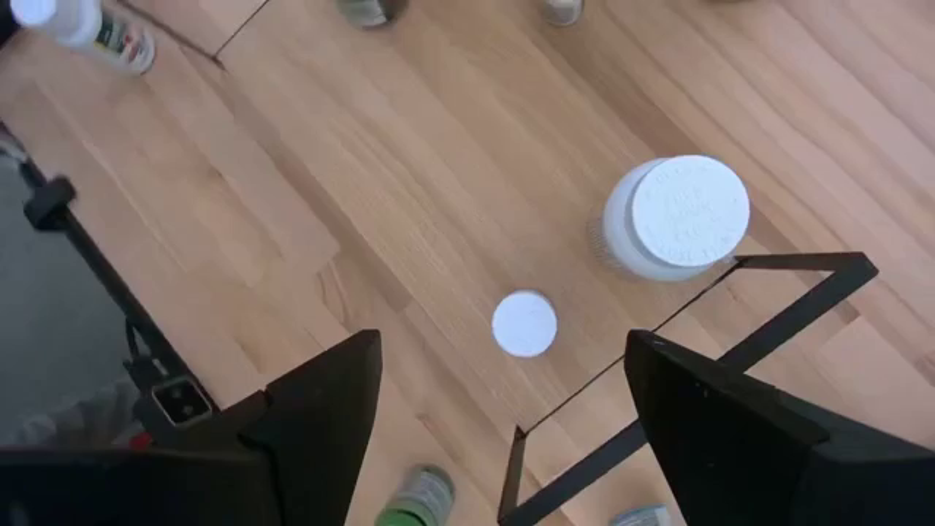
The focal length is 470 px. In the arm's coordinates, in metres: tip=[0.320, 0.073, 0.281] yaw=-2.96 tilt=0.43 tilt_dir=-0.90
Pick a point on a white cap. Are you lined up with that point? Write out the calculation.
White cap: pixel (523, 323)
Where the gripper would land: (545, 305)
Error right in the image ≈ -0.012 m
Error up in the image ≈ -0.011 m
Image right, in the arm's axes = (cos(yaw), sin(yaw)) = (cos(-2.96), sin(-2.96)) = (-0.984, -0.181)
Image up, in the arm's axes = (-sin(yaw), cos(yaw)) = (0.181, -0.984)
Move = error right · image right + error up · image up = -0.012 · (-0.984, -0.181) + (-0.011) · (0.181, -0.984) = (0.010, 0.013) m
New position = tip + move = (0.320, 0.073) + (0.010, 0.013) = (0.330, 0.086) m
Length of the move = √(0.010² + 0.013²) = 0.016 m
Lined up (within 0.02 m)? 0.016 < 0.02, so yes
